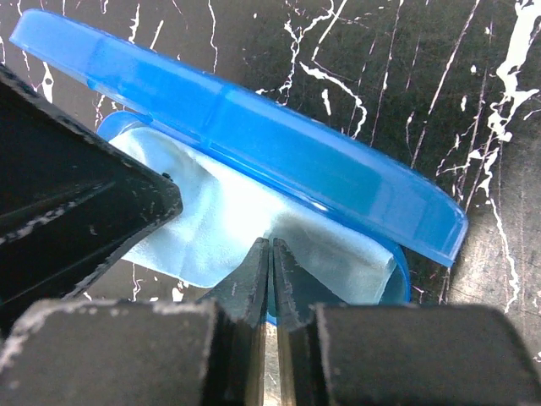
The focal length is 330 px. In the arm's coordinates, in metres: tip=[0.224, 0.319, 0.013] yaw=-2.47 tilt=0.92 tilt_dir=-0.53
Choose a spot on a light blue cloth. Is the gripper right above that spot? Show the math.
Light blue cloth: pixel (232, 211)
Spot straight below the gripper: (276, 247)
Gap right in the image ≈ -0.013 m
Gap up in the image ≈ 0.018 m
Image right, in the arm's axes = (cos(yaw), sin(yaw)) = (cos(-2.47), sin(-2.47)) = (-0.783, -0.622)
Image up, in the arm's axes = (-sin(yaw), cos(yaw)) = (0.622, -0.783)
Move = gap right × image right + gap up × image up = -0.013 × (-0.783, -0.622) + 0.018 × (0.622, -0.783) = (0.021, -0.006) m
Goal = tip + move = (0.224, 0.319) + (0.021, -0.006) = (0.245, 0.313) m
Length of the move = √(0.021² + (-0.006)²) = 0.022 m
Lined up (within 0.02 m)? 0.022 ≥ 0.02, so no
